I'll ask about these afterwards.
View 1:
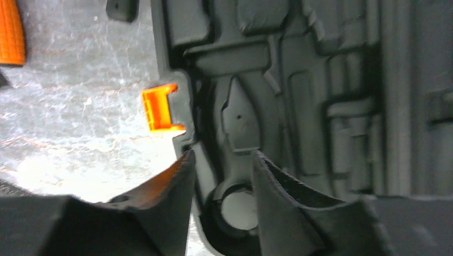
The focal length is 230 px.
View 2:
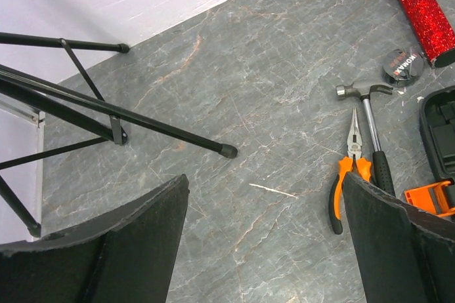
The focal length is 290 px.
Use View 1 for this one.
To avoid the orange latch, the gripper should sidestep right.
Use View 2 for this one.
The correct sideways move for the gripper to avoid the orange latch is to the left.
